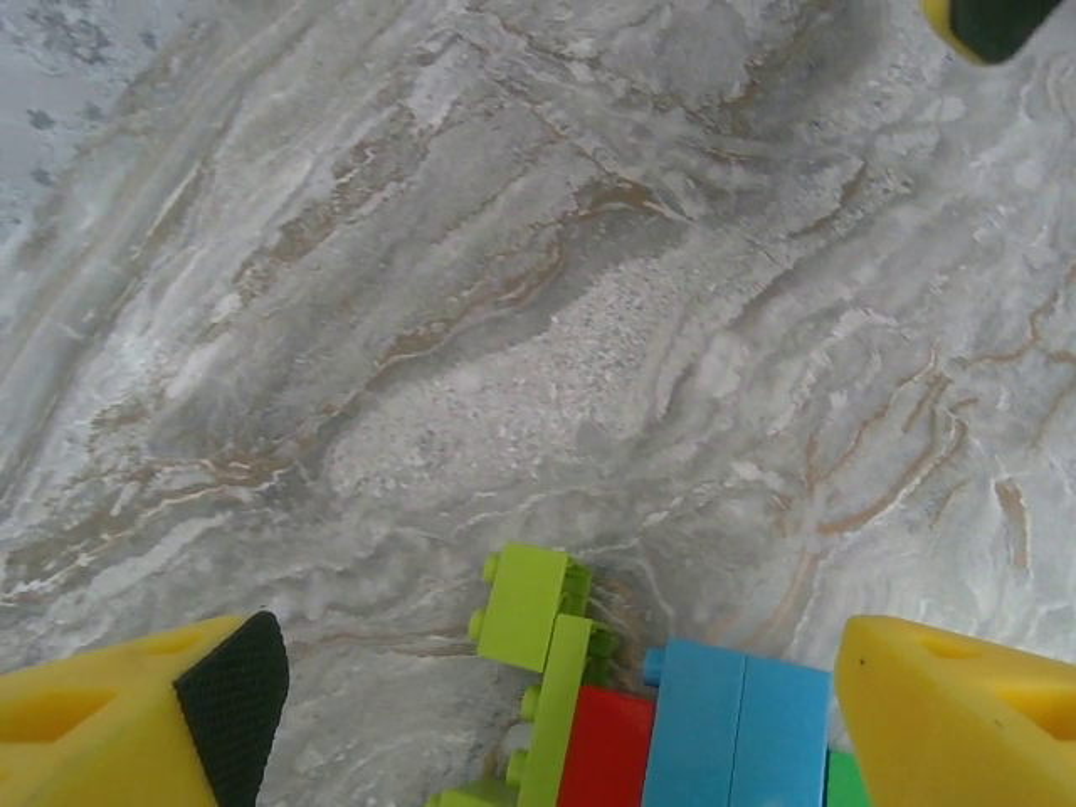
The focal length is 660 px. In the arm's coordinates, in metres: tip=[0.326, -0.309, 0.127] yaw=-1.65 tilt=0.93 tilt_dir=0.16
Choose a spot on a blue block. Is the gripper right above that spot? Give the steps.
Blue block: at (673, 732)
Spot straight below the gripper: (653, 680)
Gap right in the picture ≈ 0.004 m
Gap up in the picture ≈ -0.011 m
Picture right, in the arm's axes = (cos(yaw), sin(yaw)) = (cos(-1.65), sin(-1.65)) = (-0.079, -0.997)
Picture up, in the arm's axes = (-sin(yaw), cos(yaw)) = (0.997, -0.079)
Move = gap right × picture right + gap up × picture up = 0.004 × (-0.079, -0.997) + (-0.011) × (0.997, -0.079) = (-0.011, -0.003) m
Target = tip + move = (0.326, -0.309) + (-0.011, -0.003) = (0.315, -0.312) m
Length of the move = √((-0.011)² + (-0.003)²) = 0.011 m
Lined up (within 0.02 m)? 0.011 < 0.02, so yes
